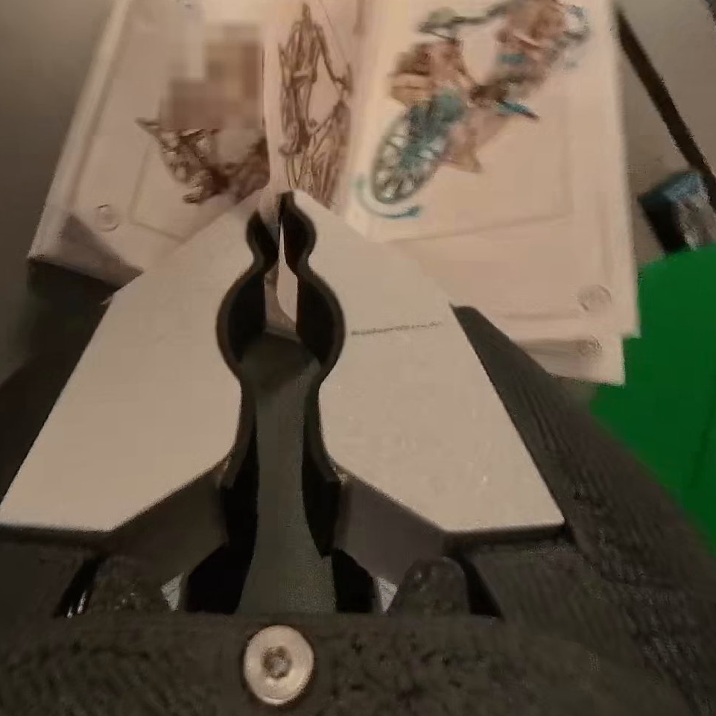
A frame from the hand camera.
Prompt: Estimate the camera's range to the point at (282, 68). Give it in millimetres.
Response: Roughly 125 mm from the viewpoint.

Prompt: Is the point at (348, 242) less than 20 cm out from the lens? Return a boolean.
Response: true

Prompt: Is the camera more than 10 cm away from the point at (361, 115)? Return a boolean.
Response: true

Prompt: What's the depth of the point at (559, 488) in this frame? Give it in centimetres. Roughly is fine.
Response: The depth is 8 cm.

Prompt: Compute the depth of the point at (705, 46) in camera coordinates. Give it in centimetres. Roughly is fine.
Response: It's about 45 cm away.

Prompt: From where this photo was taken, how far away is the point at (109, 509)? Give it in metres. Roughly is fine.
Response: 0.07 m, roughly.

